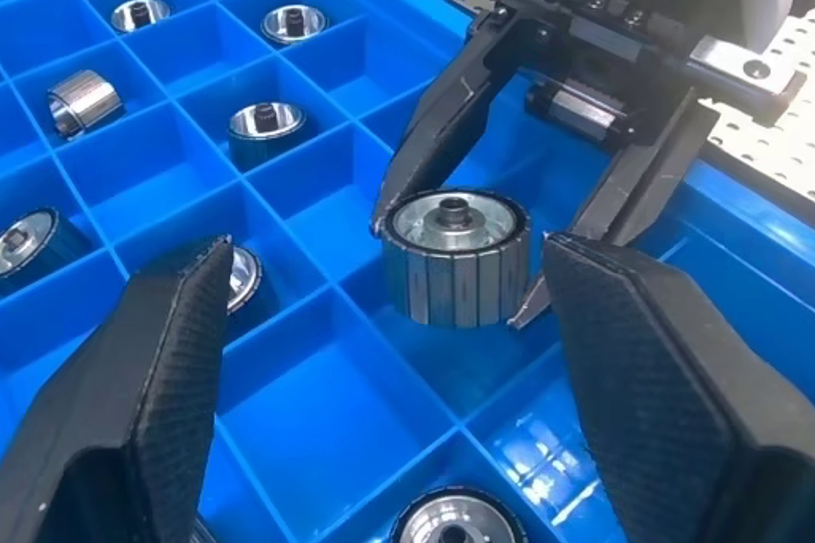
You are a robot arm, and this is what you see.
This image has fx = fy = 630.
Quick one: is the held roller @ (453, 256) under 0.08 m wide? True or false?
True

